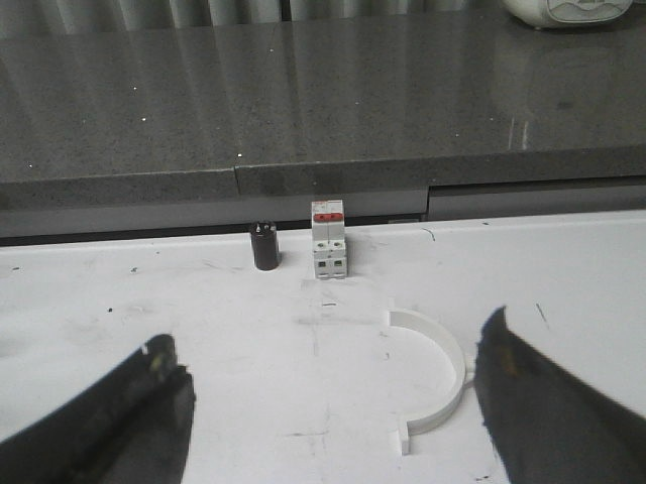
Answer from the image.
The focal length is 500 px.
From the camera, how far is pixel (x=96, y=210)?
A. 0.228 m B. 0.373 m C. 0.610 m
C.
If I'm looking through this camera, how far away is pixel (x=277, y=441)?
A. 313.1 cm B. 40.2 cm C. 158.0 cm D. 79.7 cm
B.
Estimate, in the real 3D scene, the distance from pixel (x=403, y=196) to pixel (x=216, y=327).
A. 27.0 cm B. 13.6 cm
A.
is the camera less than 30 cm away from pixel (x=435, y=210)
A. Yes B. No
B.
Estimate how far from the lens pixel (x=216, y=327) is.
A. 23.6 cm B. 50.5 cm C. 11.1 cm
B.
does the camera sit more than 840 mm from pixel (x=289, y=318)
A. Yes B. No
B.
